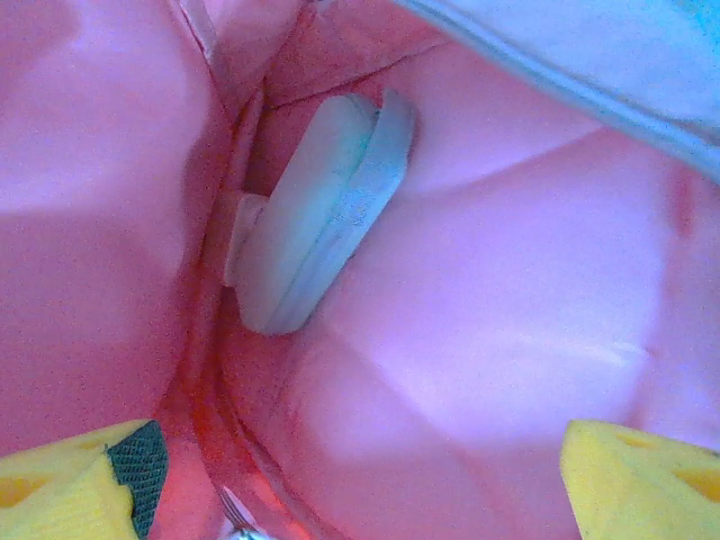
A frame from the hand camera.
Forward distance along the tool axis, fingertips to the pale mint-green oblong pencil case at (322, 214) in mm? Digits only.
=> 182
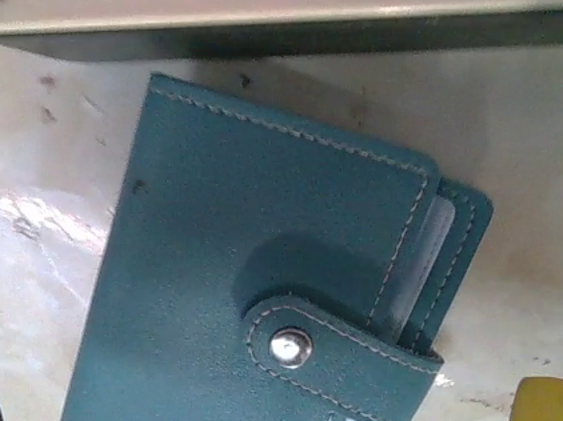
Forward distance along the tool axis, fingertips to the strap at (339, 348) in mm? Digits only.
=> 15
